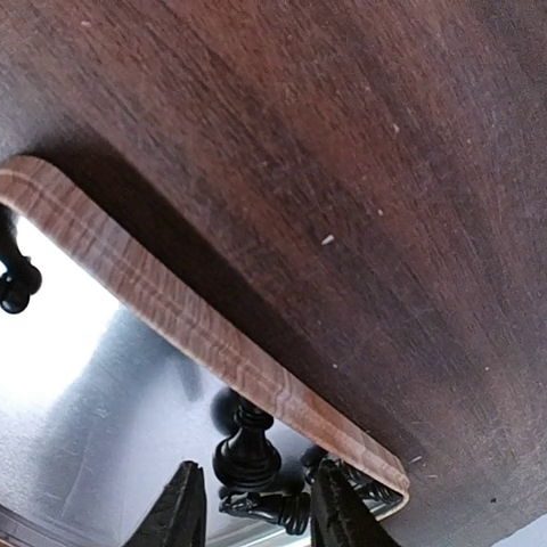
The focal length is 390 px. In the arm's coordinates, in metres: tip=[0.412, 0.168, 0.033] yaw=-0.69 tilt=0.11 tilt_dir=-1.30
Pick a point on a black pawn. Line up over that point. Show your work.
Black pawn: at (247, 462)
Going straight down, the gripper lands at: (254, 447)
Error right in the image ≈ -0.002 m
Error up in the image ≈ -0.004 m
Image right, in the arm's axes = (cos(yaw), sin(yaw)) = (cos(-0.69), sin(-0.69)) = (0.771, -0.637)
Image up, in the arm's axes = (-sin(yaw), cos(yaw)) = (0.637, 0.771)
Move = error right × image right + error up × image up = -0.002 × (0.771, -0.637) + (-0.004) × (0.637, 0.771) = (-0.004, -0.002) m
New position = tip + move = (0.412, 0.168) + (-0.004, -0.002) = (0.408, 0.166) m
Distance to move = √((-0.004)² + (-0.002)²) = 0.004 m
Lined up to begin with (within 0.02 m)? 0.004 < 0.02, so yes
